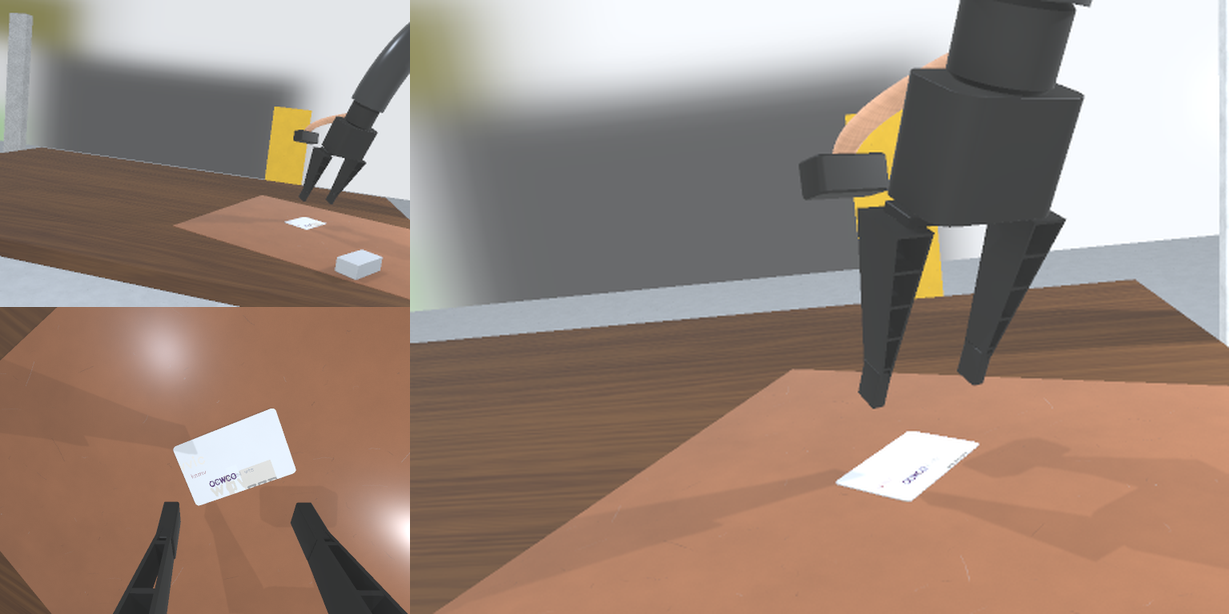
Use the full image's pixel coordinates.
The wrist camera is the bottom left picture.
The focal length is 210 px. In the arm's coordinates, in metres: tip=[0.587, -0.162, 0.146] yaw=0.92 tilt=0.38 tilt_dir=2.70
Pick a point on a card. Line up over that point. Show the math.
Card: pixel (235, 457)
Spot straight below the gripper: (232, 485)
Error right in the picture: about 0.002 m
Error up in the picture: about 0.023 m
Picture right, in the arm's axes = (cos(yaw), sin(yaw)) = (cos(0.92), sin(0.92)) = (0.606, 0.796)
Picture up, in the arm's axes = (-sin(yaw), cos(yaw)) = (-0.796, 0.606)
Move = error right * picture right + error up * picture up = 0.002 * (0.606, 0.796) + 0.023 * (-0.796, 0.606) = (-0.017, 0.016) m
Target = tip + move = (0.587, -0.162) + (-0.017, 0.016) = (0.570, -0.146) m
Length of the move = sqrt((-0.017)^2 + 0.016^2) = 0.023 m
Already lined up (within 0.02 m)? 0.023 >= 0.02, so no
